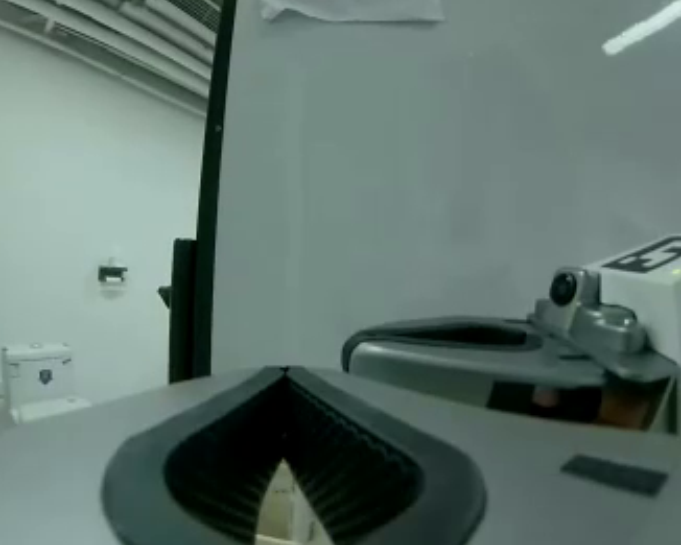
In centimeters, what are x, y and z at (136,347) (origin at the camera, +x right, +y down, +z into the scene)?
(-139.4, 57.5, 192.9)

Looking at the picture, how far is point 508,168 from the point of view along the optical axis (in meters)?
0.266

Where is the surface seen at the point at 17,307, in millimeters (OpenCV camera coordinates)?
(-1729, 275, 1204)

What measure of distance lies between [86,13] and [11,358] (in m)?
1.876

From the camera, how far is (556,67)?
0.260m

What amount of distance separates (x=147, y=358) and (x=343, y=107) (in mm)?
2348

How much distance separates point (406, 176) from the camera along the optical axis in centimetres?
27.0

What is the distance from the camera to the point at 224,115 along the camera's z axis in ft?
0.896

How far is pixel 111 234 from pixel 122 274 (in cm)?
27.7

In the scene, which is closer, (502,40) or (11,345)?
(502,40)

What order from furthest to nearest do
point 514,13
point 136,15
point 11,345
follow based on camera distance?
point 136,15, point 11,345, point 514,13

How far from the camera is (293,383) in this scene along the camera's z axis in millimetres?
107

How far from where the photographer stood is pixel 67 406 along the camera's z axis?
1.163 m

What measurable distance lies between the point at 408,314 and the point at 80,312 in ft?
6.851

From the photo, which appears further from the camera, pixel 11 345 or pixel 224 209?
pixel 11 345

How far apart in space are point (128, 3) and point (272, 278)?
83.31 inches

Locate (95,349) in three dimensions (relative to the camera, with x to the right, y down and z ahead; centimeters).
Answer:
(-152.2, 55.3, 164.3)

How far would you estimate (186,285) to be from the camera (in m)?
0.266

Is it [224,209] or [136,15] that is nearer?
[224,209]

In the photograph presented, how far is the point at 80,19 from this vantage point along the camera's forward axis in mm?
1049

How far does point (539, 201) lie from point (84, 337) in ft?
7.354

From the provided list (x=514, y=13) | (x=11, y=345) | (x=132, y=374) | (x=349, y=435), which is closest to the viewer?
(x=349, y=435)

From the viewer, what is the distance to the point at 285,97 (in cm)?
27.3
